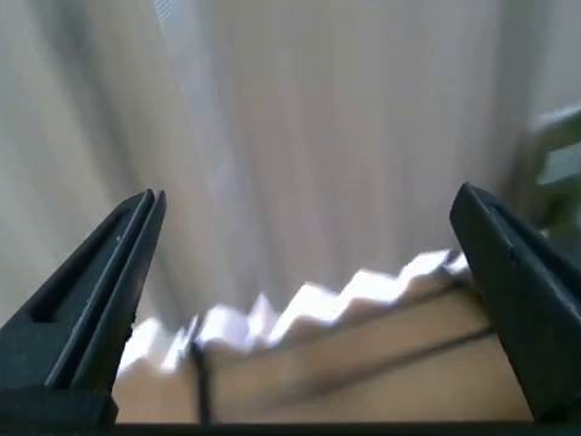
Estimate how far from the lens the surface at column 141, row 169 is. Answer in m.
0.862 meters

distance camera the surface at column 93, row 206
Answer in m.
0.882 meters

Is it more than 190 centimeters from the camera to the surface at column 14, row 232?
Nope

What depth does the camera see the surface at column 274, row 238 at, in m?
1.031 meters

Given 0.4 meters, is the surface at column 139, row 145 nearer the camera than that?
Nope

